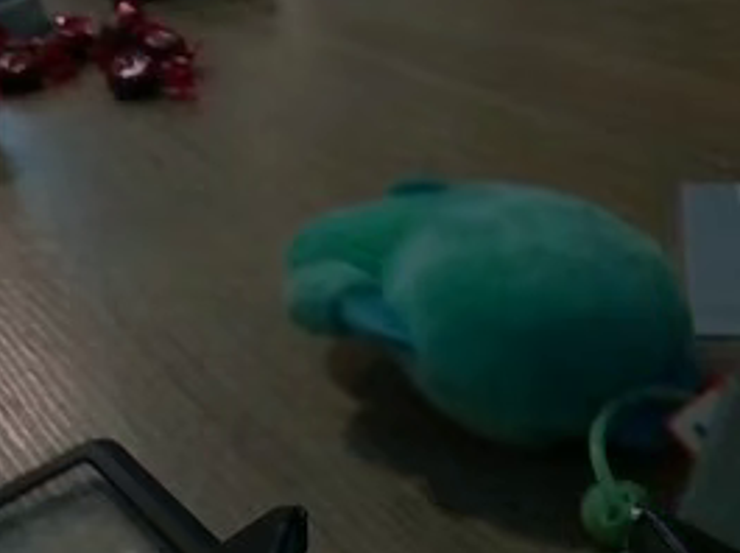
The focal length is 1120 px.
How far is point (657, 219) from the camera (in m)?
0.33
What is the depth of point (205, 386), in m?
0.29
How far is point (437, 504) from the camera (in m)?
0.24
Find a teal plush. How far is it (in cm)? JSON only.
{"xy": [529, 308], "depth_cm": 22.3}
